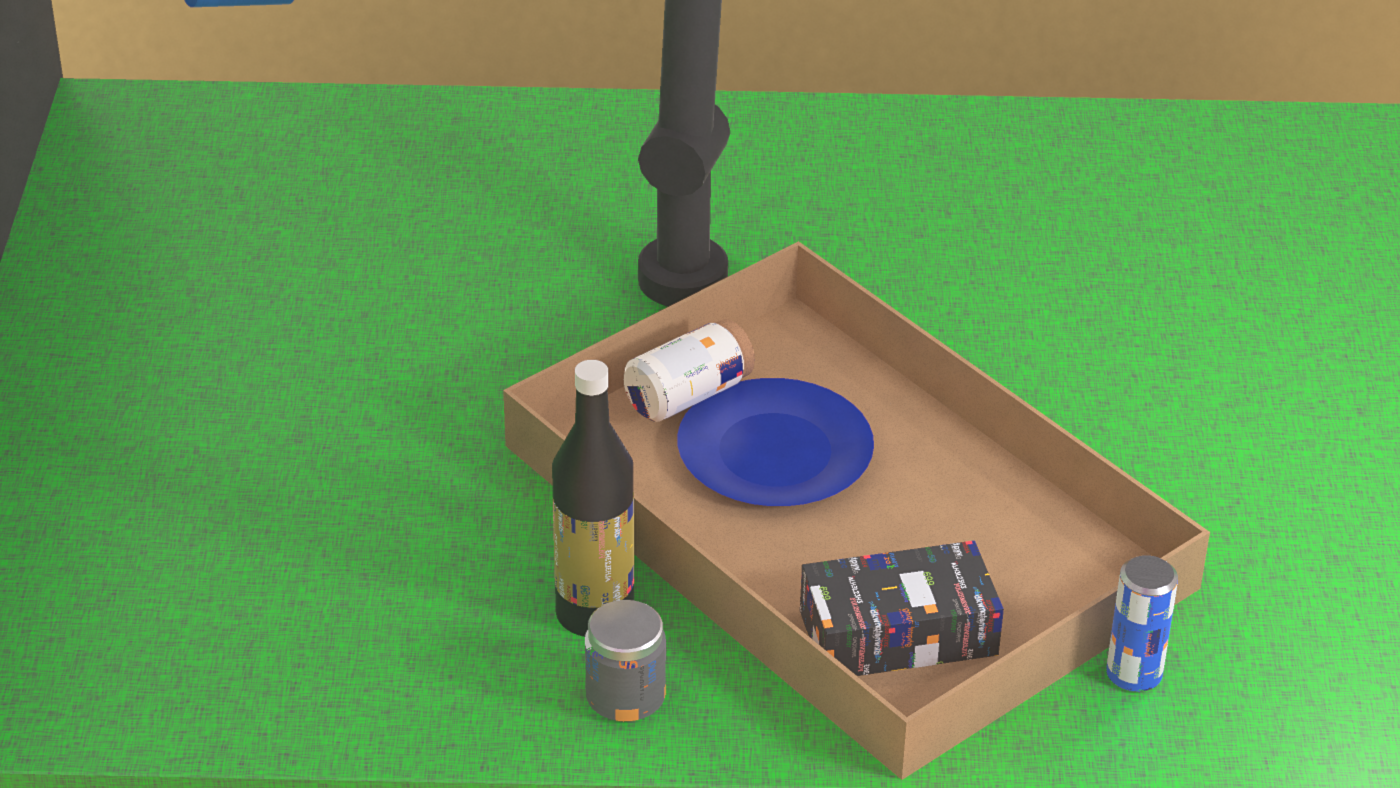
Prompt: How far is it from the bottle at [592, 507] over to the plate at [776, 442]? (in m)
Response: 0.37

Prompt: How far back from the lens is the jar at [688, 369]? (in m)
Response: 3.00

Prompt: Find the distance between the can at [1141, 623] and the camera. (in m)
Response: 2.71

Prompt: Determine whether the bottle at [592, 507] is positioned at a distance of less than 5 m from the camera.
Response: Yes.

